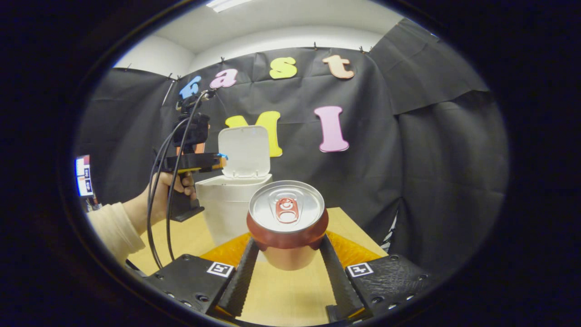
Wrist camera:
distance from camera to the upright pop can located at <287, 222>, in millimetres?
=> 92
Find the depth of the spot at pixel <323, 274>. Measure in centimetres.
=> 28.6
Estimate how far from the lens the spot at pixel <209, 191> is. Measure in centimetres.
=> 31.1
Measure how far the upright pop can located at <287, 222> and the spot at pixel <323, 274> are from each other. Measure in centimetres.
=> 35.9
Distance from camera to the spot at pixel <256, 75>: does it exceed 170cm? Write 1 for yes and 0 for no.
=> 0
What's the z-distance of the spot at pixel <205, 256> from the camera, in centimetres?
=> 7.2
